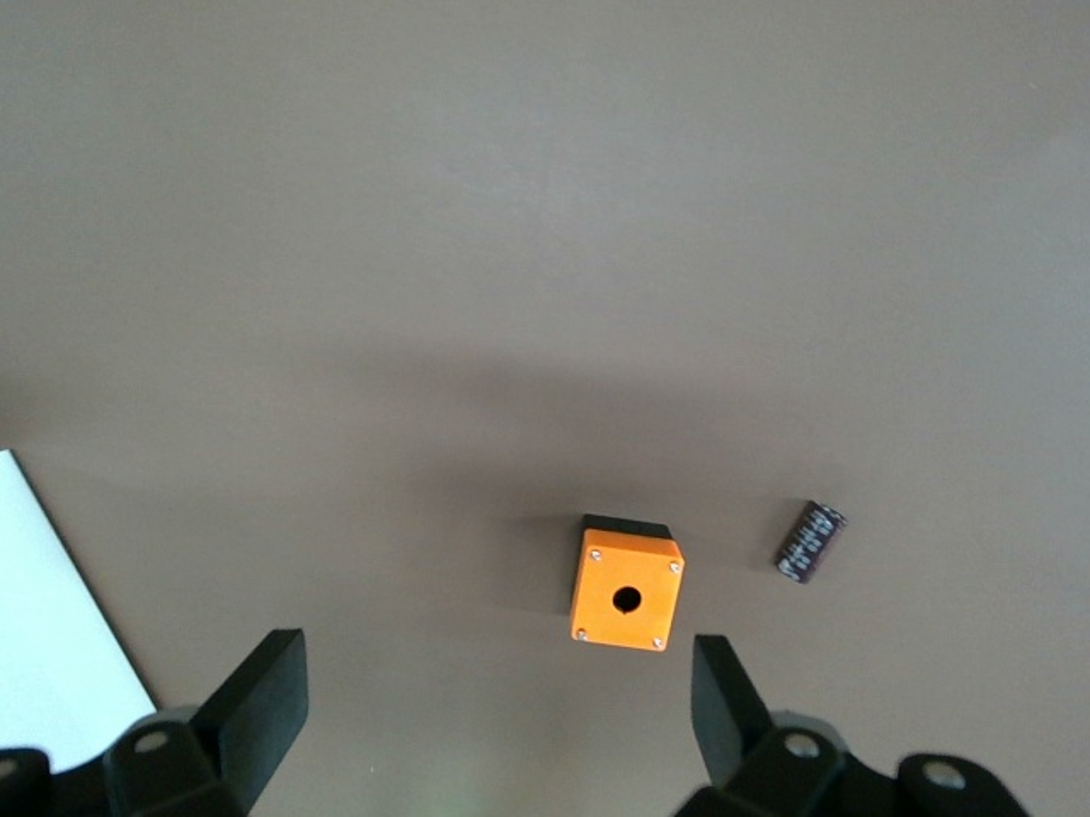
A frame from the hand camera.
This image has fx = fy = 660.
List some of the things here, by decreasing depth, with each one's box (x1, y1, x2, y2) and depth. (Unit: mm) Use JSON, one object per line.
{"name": "black cylindrical capacitor", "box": [775, 500, 846, 584], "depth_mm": 516}
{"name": "white panel", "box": [0, 451, 155, 771], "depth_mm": 515}
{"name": "orange box", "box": [571, 514, 685, 652], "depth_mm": 484}

